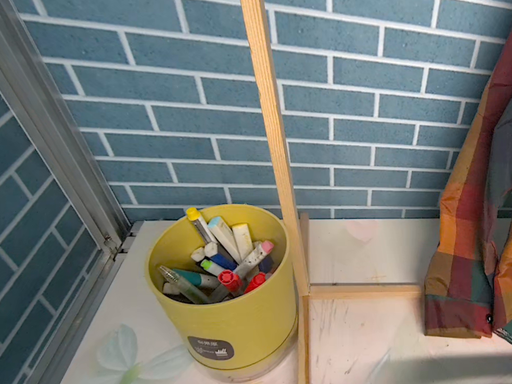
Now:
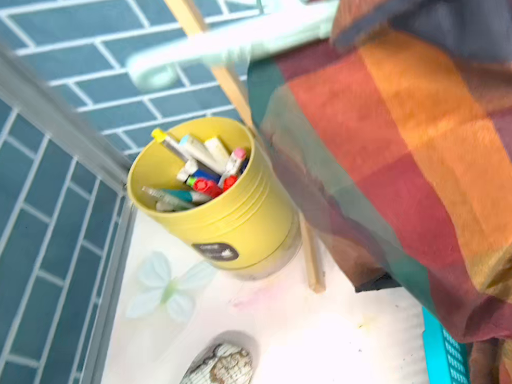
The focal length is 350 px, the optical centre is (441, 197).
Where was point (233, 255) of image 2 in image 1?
[228, 355]
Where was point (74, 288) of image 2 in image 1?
[10, 353]
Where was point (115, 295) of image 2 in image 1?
[56, 370]
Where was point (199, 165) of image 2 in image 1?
[220, 249]
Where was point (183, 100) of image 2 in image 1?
[207, 170]
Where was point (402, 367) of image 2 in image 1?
out of view
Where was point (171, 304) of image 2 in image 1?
out of view
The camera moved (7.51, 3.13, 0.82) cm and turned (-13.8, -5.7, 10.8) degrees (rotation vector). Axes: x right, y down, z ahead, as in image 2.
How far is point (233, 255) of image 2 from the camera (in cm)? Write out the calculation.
In image 1: (228, 355)
Lens distortion: small, but non-square pixels can throw off triangulation
Estimated depth: about 39.3 cm
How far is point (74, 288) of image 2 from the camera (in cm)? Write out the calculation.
In image 1: (10, 353)
Lens distortion: small, but non-square pixels can throw off triangulation
Estimated depth: about 44.9 cm
